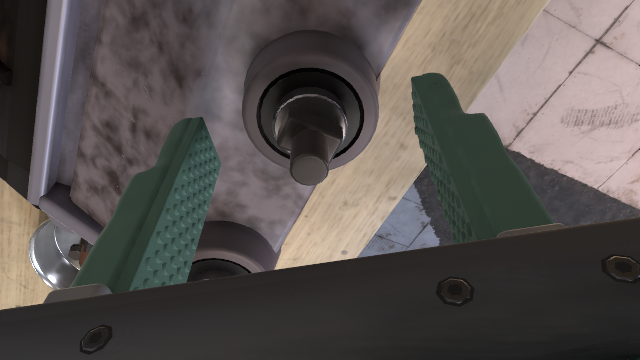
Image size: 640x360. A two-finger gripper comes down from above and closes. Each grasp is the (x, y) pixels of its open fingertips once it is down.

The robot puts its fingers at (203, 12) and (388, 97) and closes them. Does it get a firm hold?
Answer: No

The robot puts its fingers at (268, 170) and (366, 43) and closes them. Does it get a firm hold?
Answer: Yes

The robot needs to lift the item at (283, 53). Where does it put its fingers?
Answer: [[223, 73], [389, 152]]

